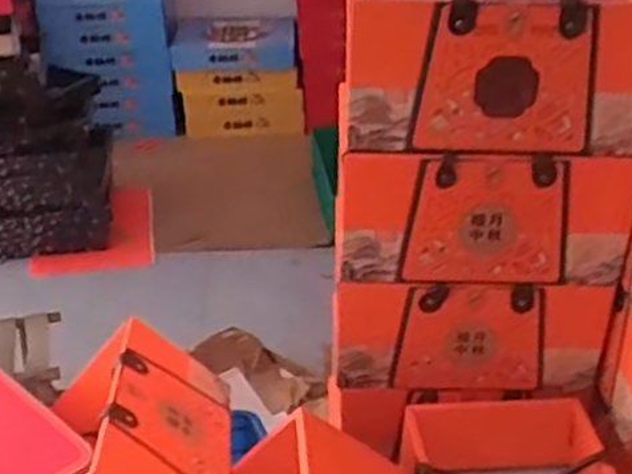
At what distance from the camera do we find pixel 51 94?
2425 millimetres

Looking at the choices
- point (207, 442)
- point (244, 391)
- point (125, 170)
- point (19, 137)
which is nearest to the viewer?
point (207, 442)

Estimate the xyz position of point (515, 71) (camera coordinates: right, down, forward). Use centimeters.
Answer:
(21.9, -18.1, 96.0)

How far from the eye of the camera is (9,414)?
3.765 ft

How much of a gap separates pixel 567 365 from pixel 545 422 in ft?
0.324

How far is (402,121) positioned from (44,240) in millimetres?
1740

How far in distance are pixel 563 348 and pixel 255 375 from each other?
3.158 feet

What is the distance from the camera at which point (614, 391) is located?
3.573 ft

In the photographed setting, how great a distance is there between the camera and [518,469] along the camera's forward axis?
4.017 ft

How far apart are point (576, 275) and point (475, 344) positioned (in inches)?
6.49

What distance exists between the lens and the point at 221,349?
196.5 centimetres

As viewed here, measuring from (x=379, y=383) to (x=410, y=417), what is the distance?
2.50 inches

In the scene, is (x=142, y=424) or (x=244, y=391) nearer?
(x=142, y=424)

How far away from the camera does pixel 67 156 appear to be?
2.450m

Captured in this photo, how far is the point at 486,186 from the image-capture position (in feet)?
3.348

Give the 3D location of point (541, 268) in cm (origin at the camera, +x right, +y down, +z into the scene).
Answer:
(27.7, 4.0, 106.7)

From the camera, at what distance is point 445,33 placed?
943 mm

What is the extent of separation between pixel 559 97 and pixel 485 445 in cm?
52.0

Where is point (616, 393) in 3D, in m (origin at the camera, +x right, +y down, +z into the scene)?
(0.376, 0.197, 1.081)

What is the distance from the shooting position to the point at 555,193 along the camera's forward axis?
1.010 m

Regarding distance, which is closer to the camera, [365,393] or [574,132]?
[574,132]

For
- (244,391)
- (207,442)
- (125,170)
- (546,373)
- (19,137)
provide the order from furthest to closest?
(125,170) > (19,137) > (244,391) > (546,373) > (207,442)

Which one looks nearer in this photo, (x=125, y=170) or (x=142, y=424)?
(x=142, y=424)
